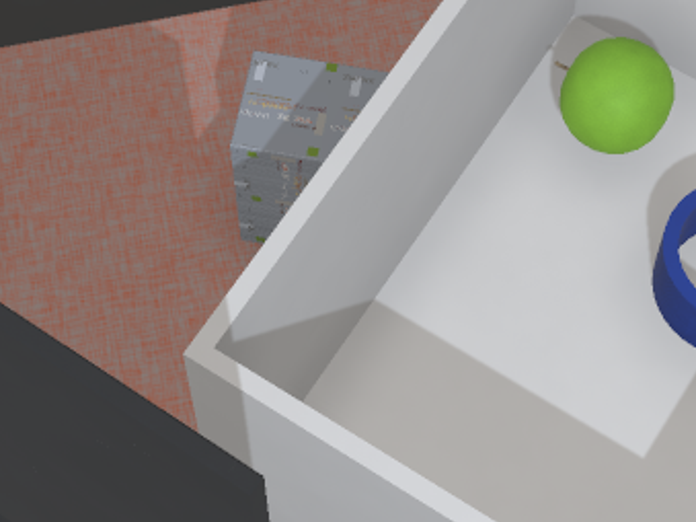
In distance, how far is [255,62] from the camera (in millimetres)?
1155

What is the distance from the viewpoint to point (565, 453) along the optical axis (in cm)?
118.4

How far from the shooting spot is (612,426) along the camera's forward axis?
3.907 feet

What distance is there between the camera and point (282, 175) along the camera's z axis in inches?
45.46

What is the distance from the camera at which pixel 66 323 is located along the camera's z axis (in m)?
1.222

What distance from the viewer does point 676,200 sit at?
125.2 centimetres

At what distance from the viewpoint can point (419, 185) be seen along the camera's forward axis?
1.178 meters

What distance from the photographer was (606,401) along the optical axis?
119.7cm
